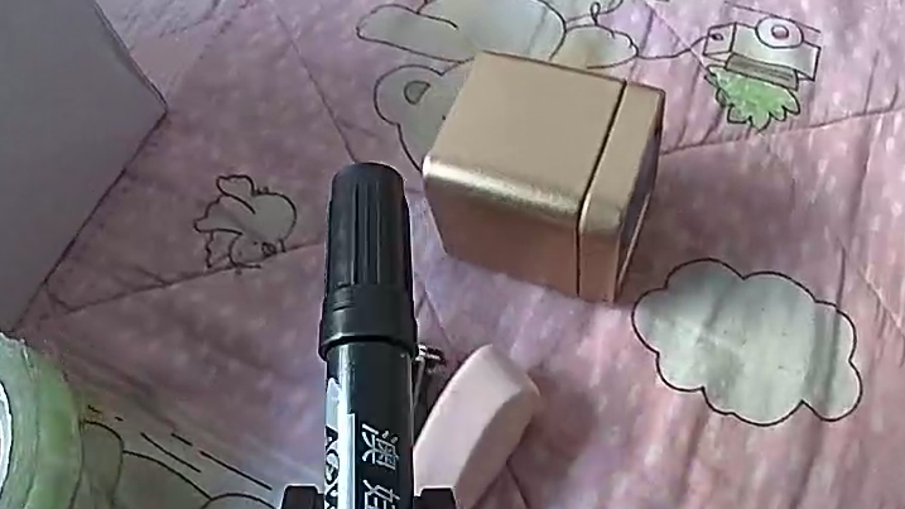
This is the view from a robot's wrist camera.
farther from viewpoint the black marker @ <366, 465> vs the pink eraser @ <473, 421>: pink eraser
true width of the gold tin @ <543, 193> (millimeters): 55
